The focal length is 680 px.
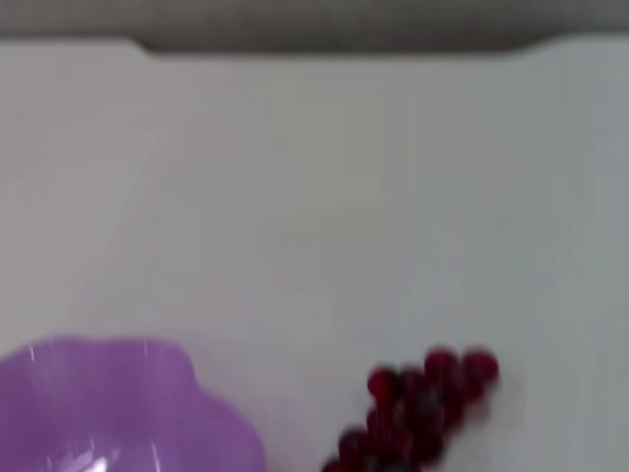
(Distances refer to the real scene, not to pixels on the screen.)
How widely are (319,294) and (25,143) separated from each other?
12.79 inches

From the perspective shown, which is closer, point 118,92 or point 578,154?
point 578,154

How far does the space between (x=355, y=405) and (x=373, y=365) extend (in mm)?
25

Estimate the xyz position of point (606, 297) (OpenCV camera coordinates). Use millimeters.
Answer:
(153, 32, 361)

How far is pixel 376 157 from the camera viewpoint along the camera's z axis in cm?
47.3

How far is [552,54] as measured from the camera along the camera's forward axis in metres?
0.50

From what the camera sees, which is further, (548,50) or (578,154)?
(548,50)

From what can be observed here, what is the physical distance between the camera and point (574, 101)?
1.519 ft

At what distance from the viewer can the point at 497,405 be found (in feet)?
1.10

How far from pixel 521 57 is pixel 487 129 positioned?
78mm

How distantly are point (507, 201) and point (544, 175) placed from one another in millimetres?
30

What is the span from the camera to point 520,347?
35.4 cm

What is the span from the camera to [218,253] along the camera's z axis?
0.45 m

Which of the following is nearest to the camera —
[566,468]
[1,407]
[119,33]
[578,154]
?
[566,468]

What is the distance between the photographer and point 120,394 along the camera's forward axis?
0.35 metres

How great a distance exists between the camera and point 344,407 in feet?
1.16

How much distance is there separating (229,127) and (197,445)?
277 millimetres

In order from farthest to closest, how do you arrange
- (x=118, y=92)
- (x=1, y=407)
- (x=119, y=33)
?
(x=119, y=33) → (x=118, y=92) → (x=1, y=407)

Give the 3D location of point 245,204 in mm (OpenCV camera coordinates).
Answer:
(-48, -22, 472)

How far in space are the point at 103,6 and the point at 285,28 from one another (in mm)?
181

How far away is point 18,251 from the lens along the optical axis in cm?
49.5

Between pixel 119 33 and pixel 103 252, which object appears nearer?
pixel 103 252

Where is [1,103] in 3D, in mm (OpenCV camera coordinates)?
(-289, -123, 636)
